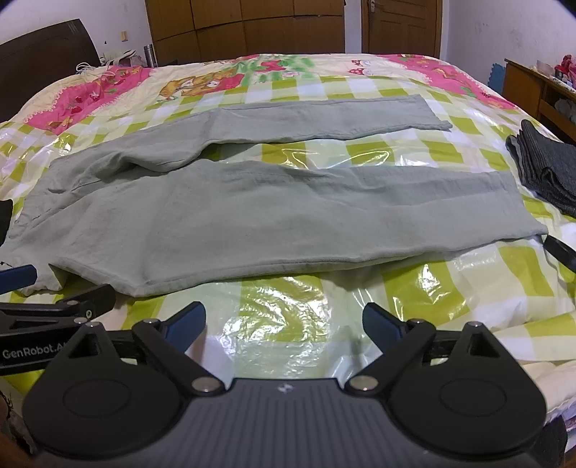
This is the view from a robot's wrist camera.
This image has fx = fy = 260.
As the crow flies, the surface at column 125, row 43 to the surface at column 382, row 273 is 2.36 m.
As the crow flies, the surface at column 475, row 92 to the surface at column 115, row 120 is 1.07 m.
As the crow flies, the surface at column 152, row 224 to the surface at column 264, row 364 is 0.17 m.
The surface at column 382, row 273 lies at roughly 0.19 m from the camera.
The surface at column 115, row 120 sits 0.55 m from the camera.
